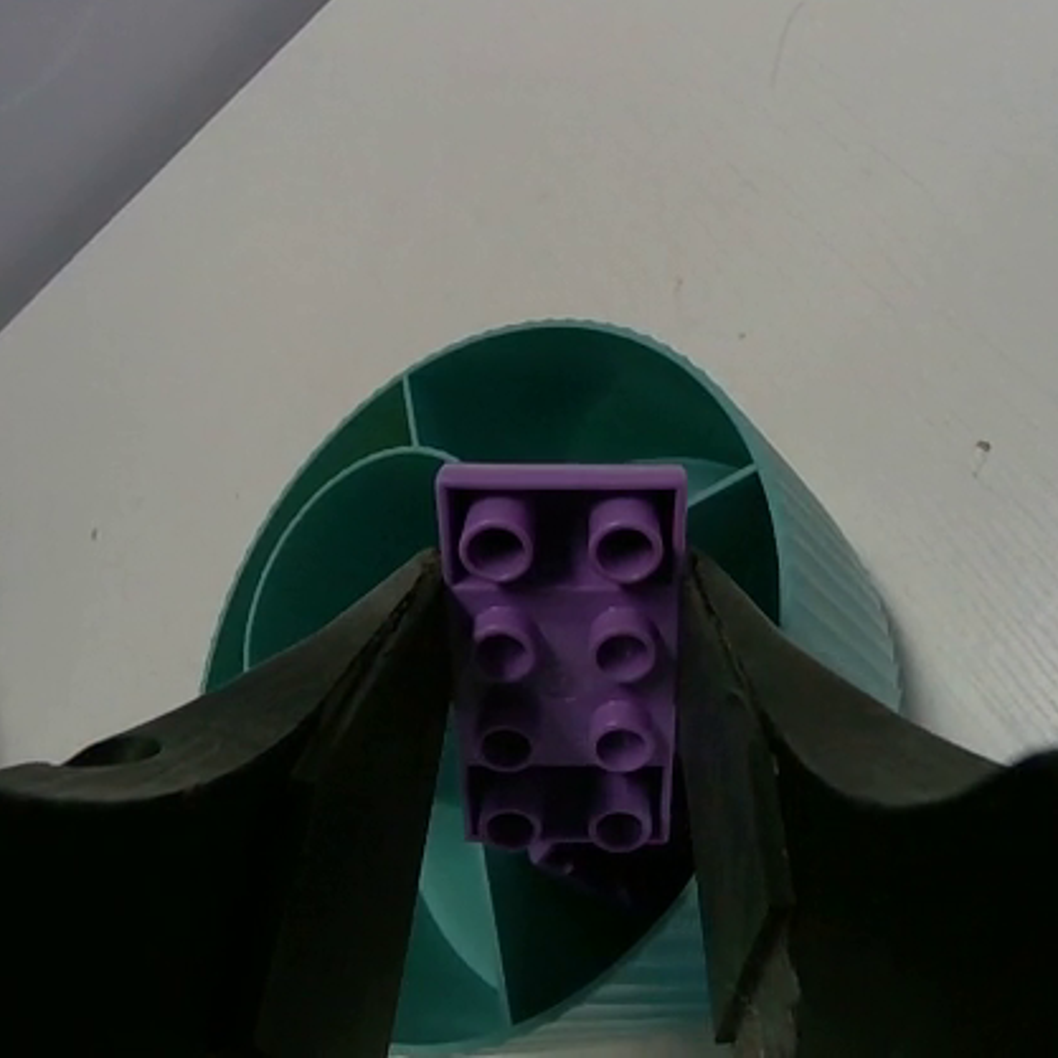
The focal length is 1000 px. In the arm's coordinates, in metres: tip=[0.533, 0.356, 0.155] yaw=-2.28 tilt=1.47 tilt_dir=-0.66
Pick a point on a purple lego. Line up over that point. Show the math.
Purple lego: at (564, 653)
Where the gripper would land: (565, 574)
Error right in the image ≈ 0.002 m
Error up in the image ≈ -0.015 m
Image right, in the arm's axes = (cos(yaw), sin(yaw)) = (cos(-2.28), sin(-2.28)) = (-0.651, -0.759)
Image up, in the arm's axes = (-sin(yaw), cos(yaw)) = (0.759, -0.651)
Move = error right · image right + error up · image up = 0.002 · (-0.651, -0.759) + (-0.015) · (0.759, -0.651) = (-0.013, 0.008) m
New position = tip + move = (0.533, 0.356) + (-0.013, 0.008) = (0.520, 0.364) m
Distance to move = √((-0.013)² + 0.008²) = 0.015 m
Already lined up (within 0.02 m)? 0.015 < 0.02, so yes
